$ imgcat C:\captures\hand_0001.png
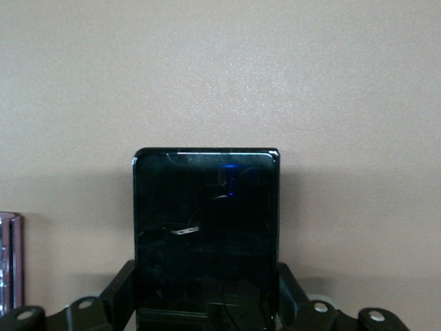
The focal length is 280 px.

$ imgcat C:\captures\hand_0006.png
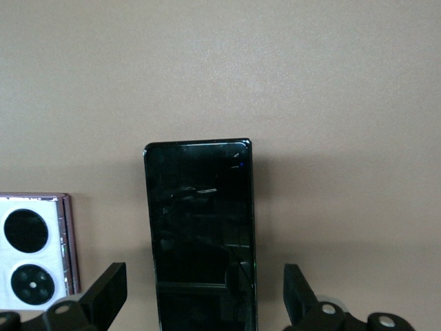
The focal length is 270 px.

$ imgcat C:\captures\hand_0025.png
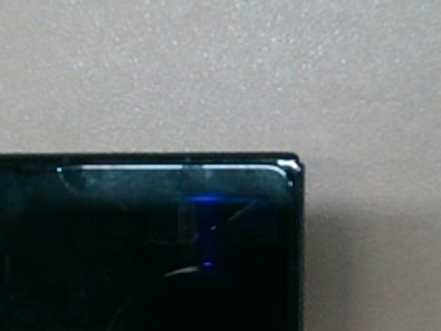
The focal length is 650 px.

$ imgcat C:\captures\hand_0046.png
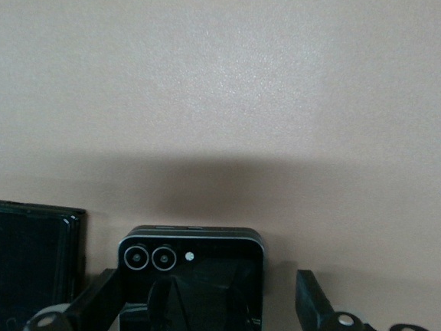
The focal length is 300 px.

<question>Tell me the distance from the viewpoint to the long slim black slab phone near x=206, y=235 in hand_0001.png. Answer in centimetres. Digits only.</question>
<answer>13.0</answer>
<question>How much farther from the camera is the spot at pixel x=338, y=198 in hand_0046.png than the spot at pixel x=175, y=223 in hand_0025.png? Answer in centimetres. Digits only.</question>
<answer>2.4</answer>
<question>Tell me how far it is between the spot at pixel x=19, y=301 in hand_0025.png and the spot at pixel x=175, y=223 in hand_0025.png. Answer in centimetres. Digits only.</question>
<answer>3.6</answer>
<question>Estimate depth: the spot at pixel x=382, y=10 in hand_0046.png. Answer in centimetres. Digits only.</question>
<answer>13.9</answer>
